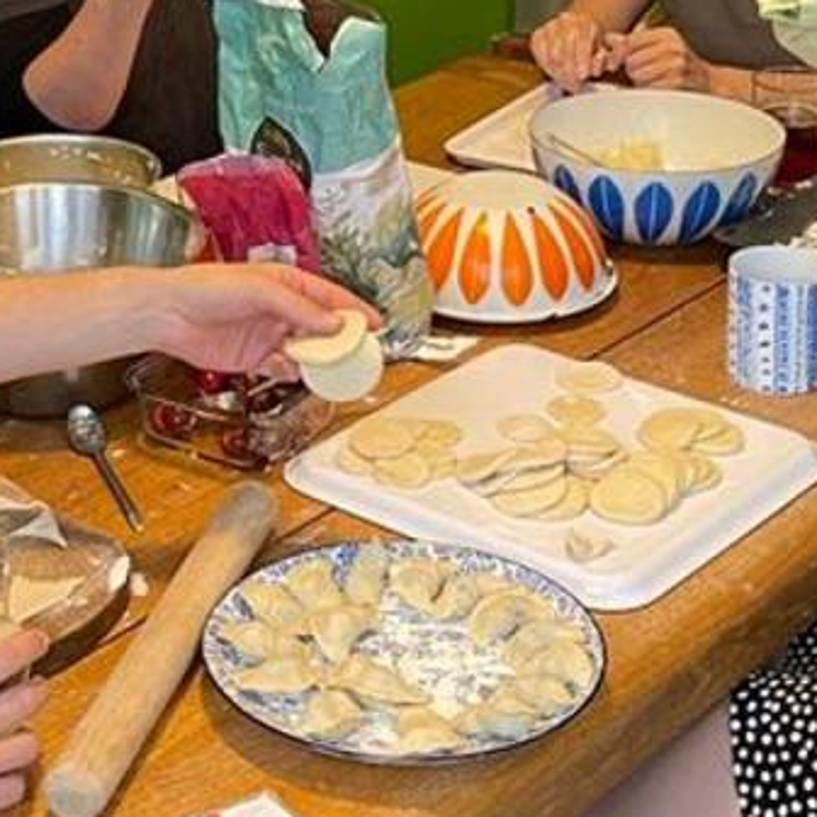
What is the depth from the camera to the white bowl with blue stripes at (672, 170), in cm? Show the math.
Opposite edges: (531, 146), (784, 152)
True span parallel to the image plane: about 21.9 cm
Apparent span = sqrt((784 - 531)^2 + (152 - 146)^2) = 253 px
Focal length: about 2220 px
Depth = focal length * true span / apparent span = 2220 * 21.9 / 253 = 192.2 cm
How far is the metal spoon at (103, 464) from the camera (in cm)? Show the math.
Opposite edges: (77, 403), (131, 536)
True span parallel to the image plane: about 9.9 cm
Apparent span = sqrt((131 - 77)^2 + (536 - 403)^2) = 144 px
Depth = focal length * true span / apparent span = 2220 * 9.9 / 144 = 152.6 cm
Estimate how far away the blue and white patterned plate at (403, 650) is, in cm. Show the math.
Opposite edges: (208, 620), (599, 688)
True span parallel to the image plane: about 23.4 cm
Apparent span = sqrt((599 - 208)^2 + (688 - 620)^2) = 397 px
Depth = focal length * true span / apparent span = 2220 * 23.4 / 397 = 130.9 cm
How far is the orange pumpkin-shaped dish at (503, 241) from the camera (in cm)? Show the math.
Opposite edges: (421, 249), (607, 250)
True span parallel to the image plane: about 14.7 cm
Apparent span = sqrt((607 - 421)^2 + (250 - 249)^2) = 186 px
Depth = focal length * true span / apparent span = 2220 * 14.7 / 186 = 175.5 cm
